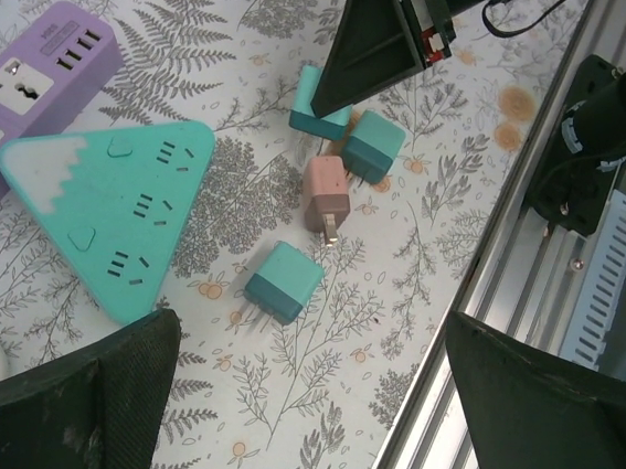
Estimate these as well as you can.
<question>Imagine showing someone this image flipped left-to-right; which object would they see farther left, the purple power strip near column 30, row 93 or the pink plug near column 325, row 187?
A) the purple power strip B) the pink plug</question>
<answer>B</answer>
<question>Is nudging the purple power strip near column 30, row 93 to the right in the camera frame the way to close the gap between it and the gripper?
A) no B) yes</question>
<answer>B</answer>
